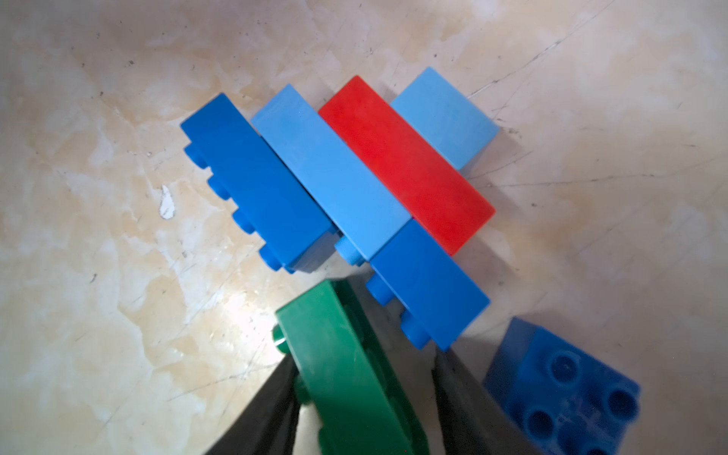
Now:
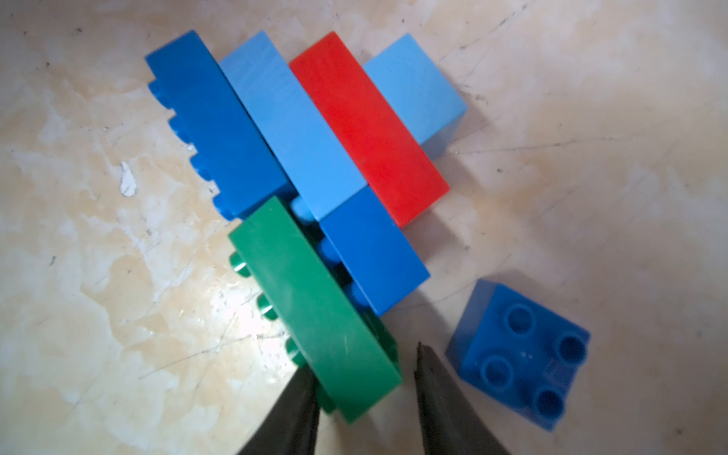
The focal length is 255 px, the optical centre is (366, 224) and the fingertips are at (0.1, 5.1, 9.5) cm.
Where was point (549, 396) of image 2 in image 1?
[597, 453]
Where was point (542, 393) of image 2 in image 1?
[589, 451]
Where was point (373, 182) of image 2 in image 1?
[417, 214]
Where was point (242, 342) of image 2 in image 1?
[269, 370]
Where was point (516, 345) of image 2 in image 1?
[560, 394]
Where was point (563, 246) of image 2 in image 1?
[603, 286]
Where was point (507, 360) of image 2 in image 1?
[551, 411]
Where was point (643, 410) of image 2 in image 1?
out of view
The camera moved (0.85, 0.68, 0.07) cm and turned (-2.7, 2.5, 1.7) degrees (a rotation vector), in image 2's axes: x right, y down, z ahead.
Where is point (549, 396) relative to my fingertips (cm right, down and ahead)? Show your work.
Match in image 1: (597, 453)
Lens distortion: small
Corrected for the turn = (597, 453) rotated by (2.7, -2.5, -1.7) degrees = (575, 418)
Disparity in x = 575 - 549 = 26 px
Pixels from centre = 575 - 366 = 209 px
Depth = (focal length × move right - pixels from centre × move ahead) / disparity = (255 × 0.85 - 209 × 0.07) / 26 = (216.75 - 14.63) / 26 = 202.12 / 26 = 7.8 cm
Right of the camera ≈ 5.6 cm
Down from the camera ≈ 4.9 cm
Offset = (right, down, depth) - fingertips = (5.6, 4.9, 7.8) - (0.1, 5.1, 9.5) = (5.5, -0.2, -1.7) cm
Between the fingers? no
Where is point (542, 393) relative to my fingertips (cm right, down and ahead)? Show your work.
Match in image 1: (589, 451)
Lens distortion: small
Corrected for the turn = (589, 451) rotated by (2.7, -2.5, -1.7) degrees = (568, 417)
Disparity in x = 568 - 542 = 26 px
Pixels from centre = 568 - 366 = 202 px
Depth = (focal length × move right - pixels from centre × move ahead) / disparity = (255 × 0.85 - 202 × 0.07) / 26 = (216.75 - 14.14) / 26 = 202.61 / 26 = 7.8 cm
Right of the camera ≈ 5.4 cm
Down from the camera ≈ 4.9 cm
Offset = (right, down, depth) - fingertips = (5.4, 4.9, 7.8) - (0.1, 5.1, 9.5) = (5.3, -0.2, -1.7) cm
Between the fingers? no
